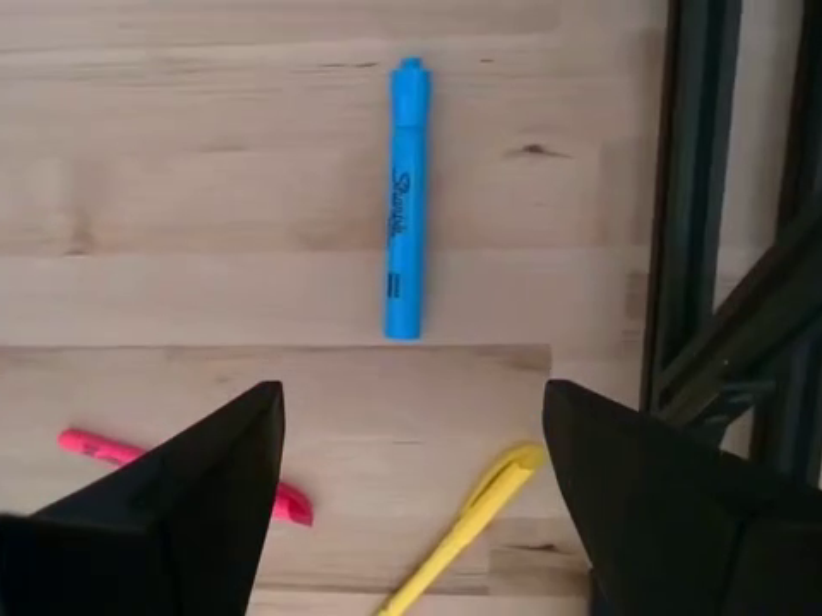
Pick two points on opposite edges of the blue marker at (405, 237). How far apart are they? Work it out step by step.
Physical size ~ 12.3 cm
Edge pixels: (403, 339), (410, 59)
Apparent size = sqrt((410 - 403)**2 + (339 - 59)**2) = 280 px
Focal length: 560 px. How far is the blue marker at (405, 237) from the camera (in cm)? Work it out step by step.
Depth = focal length * physical size / apparent size = 560 * 12.3 / 280 = 24.6 cm
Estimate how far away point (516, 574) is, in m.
0.295
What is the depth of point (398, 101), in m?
0.242
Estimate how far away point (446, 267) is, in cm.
26.7
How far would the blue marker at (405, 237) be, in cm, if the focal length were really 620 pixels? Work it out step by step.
Depth = focal length * physical size / apparent size = 620 * 12.3 / 280 = 27.2 cm
